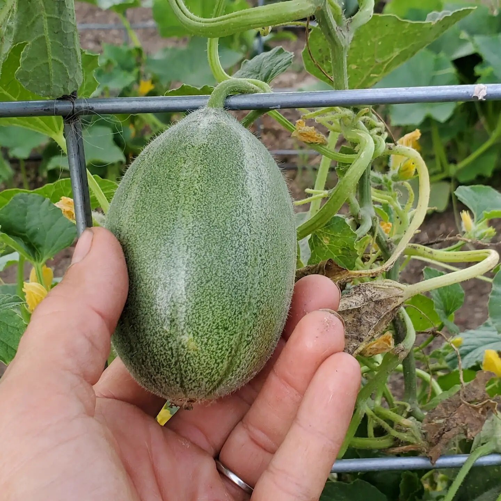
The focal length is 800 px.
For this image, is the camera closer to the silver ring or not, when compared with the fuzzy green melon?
No

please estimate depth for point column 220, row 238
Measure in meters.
0.275

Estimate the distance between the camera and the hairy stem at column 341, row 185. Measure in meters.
0.311

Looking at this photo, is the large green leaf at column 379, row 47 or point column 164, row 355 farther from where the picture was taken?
large green leaf at column 379, row 47

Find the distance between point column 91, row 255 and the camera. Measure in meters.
0.281

